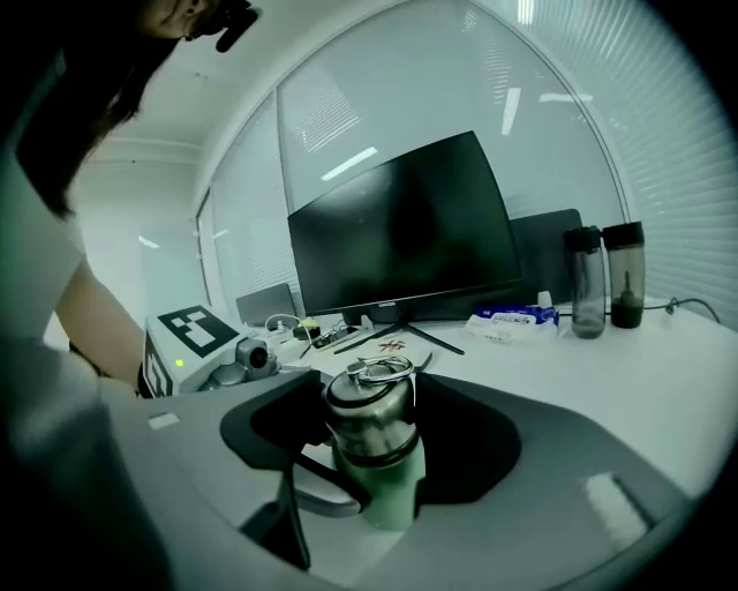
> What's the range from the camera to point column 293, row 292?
838mm
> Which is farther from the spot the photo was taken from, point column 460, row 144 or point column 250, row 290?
point column 250, row 290
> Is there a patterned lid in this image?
no
